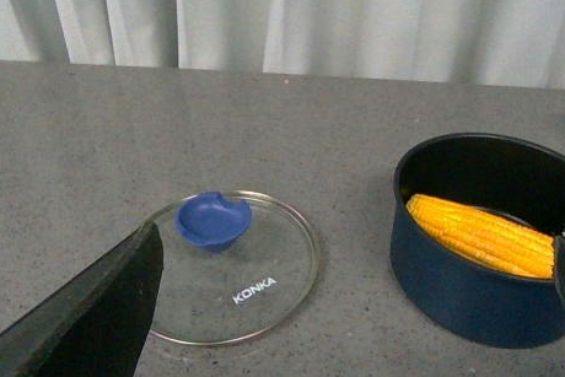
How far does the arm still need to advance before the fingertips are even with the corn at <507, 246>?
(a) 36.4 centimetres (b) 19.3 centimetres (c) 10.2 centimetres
b
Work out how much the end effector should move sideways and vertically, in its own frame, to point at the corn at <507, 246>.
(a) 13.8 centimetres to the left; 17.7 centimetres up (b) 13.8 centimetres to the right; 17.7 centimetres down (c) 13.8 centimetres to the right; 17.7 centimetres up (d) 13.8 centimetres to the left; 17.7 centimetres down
b
